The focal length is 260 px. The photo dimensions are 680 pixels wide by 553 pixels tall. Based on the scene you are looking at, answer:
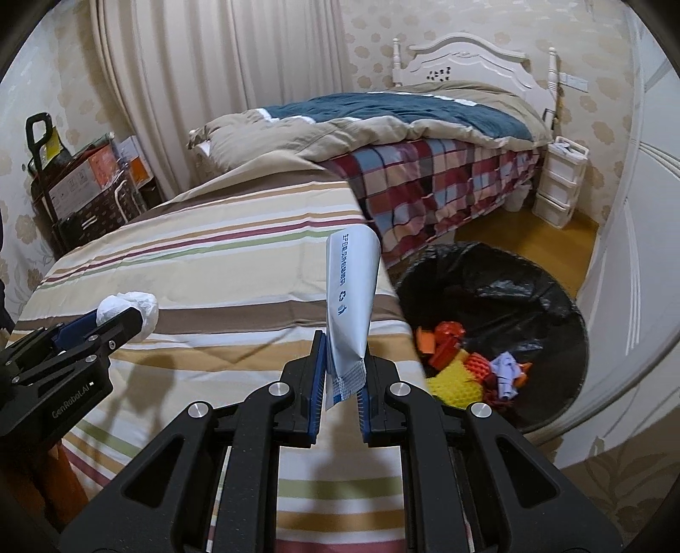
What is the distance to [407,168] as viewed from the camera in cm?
64.2

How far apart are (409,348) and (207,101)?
2.121m

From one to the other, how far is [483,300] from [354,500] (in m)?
0.333

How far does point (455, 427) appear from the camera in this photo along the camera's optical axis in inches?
2.47

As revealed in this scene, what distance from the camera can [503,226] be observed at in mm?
1355

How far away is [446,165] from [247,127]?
636mm

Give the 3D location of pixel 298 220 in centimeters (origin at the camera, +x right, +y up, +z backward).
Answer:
(-5.2, 6.7, -31.4)

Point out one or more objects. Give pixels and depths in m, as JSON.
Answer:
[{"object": "pale purple crumple", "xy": [505, 371], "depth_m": 0.256}]

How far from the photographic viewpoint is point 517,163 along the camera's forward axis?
1056mm

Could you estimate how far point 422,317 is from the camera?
374 mm

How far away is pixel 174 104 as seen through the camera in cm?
131.1

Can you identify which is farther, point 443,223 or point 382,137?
point 443,223

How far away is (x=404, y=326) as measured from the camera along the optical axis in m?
0.189

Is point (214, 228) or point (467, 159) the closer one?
point (214, 228)

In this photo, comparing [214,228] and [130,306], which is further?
[214,228]

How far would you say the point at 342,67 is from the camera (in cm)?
193.4

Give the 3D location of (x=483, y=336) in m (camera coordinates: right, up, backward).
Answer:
(0.215, -0.093, -0.348)

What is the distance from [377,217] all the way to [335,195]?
1.046 feet
